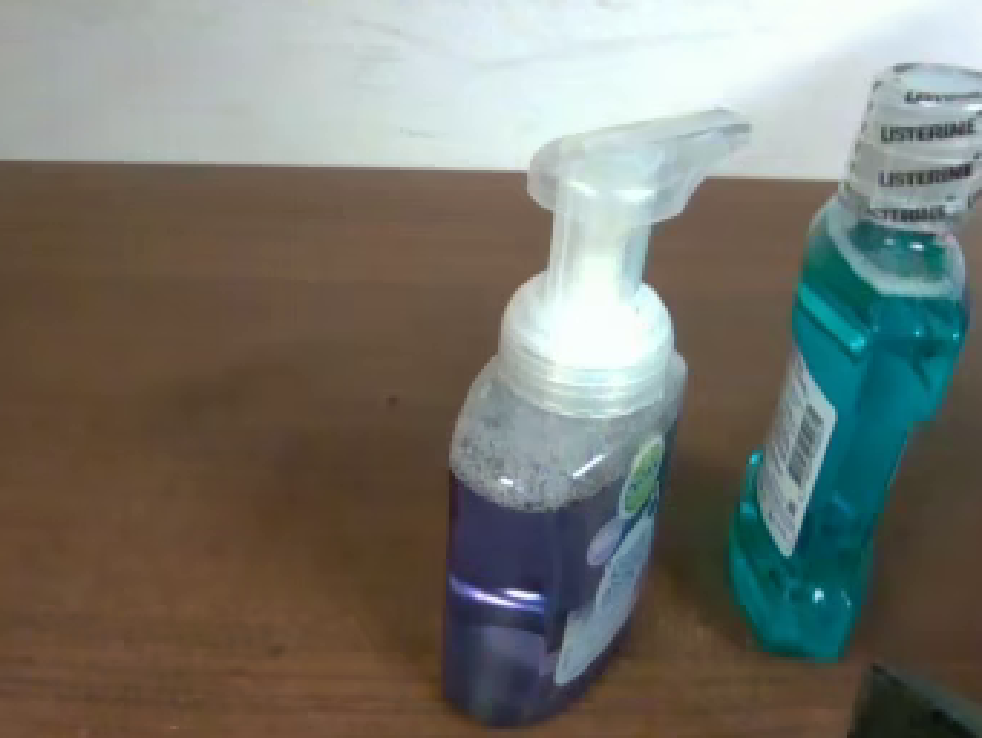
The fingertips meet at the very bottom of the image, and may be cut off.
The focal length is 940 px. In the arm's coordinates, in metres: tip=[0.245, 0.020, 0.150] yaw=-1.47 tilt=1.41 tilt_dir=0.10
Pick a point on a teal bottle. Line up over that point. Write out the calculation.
Teal bottle: pixel (882, 286)
Spot straight below the gripper: below the image
Gap right in the image ≈ 0.120 m
Gap up in the image ≈ 0.146 m
Image right, in the arm's axes = (cos(yaw), sin(yaw)) = (cos(-1.47), sin(-1.47)) = (0.101, -0.995)
Image up, in the arm's axes = (-sin(yaw), cos(yaw)) = (0.995, 0.101)
Move = gap right × image right + gap up × image up = 0.120 × (0.101, -0.995) + 0.146 × (0.995, 0.101) = (0.157, -0.105) m
Target = tip + move = (0.245, 0.020) + (0.157, -0.105) = (0.402, -0.085) m
Length of the move = √(0.157² + (-0.105)²) = 0.189 m
Lined up to begin with (within 0.02 m)? 0.189 ≥ 0.02, so no
